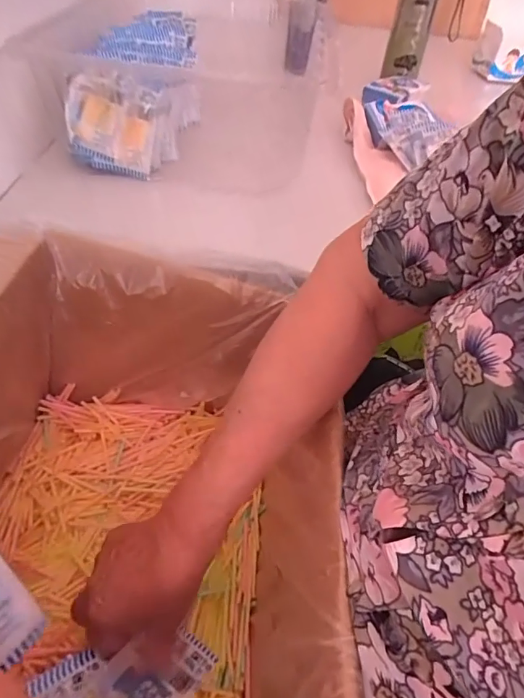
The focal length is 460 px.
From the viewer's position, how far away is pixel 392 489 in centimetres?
23.1

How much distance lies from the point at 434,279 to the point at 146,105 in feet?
1.454

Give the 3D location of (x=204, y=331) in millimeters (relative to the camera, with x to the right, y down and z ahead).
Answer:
(-51, -16, 416)

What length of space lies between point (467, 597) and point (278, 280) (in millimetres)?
277

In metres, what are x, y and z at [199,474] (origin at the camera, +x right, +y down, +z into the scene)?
(-0.043, 0.087, 0.323)

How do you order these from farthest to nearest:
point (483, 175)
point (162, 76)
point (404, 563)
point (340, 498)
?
point (162, 76) → point (340, 498) → point (483, 175) → point (404, 563)

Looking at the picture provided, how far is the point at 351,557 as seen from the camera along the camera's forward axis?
26.1 cm

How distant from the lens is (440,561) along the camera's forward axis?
19.6cm

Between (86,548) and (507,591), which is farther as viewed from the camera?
(86,548)

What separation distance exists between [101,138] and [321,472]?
45.3cm

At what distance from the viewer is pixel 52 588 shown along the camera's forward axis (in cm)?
40.7

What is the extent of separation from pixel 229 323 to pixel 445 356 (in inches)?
9.02

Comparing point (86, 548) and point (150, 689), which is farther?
point (86, 548)

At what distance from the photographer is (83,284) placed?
374mm

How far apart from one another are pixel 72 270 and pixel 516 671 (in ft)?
1.205

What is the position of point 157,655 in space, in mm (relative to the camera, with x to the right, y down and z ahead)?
(-85, 250, 379)

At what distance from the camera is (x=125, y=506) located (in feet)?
1.515

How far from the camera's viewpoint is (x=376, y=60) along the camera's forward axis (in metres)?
1.126

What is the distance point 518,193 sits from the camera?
0.208 metres

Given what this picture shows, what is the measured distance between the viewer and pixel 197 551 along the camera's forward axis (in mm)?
323

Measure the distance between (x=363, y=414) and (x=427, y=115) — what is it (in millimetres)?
516

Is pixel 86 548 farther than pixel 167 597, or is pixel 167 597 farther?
pixel 86 548

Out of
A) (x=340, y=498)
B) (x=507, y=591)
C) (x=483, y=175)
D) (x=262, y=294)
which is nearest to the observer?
(x=507, y=591)
